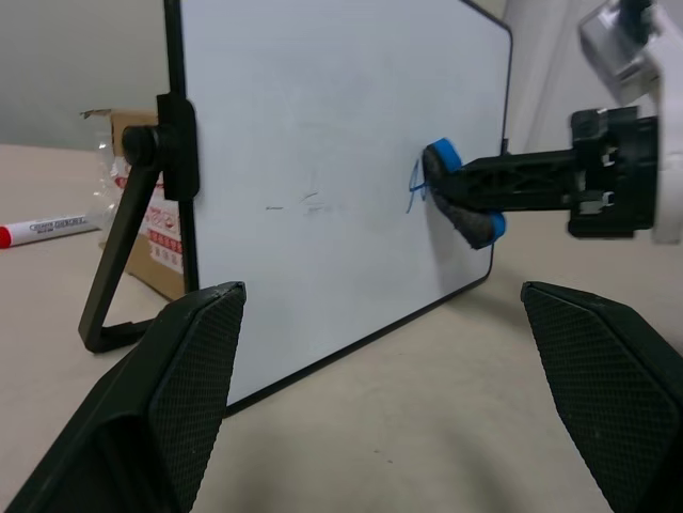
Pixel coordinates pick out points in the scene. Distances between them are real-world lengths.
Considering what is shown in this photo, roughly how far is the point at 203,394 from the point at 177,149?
8.0 cm

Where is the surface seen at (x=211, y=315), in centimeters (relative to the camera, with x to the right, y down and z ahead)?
(-2.5, 1.1, 8.0)

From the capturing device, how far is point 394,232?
22.4 centimetres

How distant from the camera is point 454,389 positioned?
0.20 metres

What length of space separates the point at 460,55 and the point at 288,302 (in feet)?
0.57

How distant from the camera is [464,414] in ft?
0.62

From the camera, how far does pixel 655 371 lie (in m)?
0.06

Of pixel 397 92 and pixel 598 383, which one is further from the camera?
pixel 397 92

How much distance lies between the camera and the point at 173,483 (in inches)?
2.53

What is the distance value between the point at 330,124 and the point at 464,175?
9.2 cm

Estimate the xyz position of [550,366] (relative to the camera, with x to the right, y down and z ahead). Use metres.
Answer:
(0.046, 0.024, 0.093)

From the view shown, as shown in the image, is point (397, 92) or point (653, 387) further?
point (397, 92)

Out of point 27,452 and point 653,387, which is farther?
point 27,452

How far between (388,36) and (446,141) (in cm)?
6.8

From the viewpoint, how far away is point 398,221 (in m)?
0.23

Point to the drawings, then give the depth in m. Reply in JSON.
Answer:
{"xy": [413, 190], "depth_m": 0.230}

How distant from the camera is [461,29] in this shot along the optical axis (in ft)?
0.77

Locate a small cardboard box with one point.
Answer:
(144, 230)

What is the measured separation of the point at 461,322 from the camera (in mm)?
267
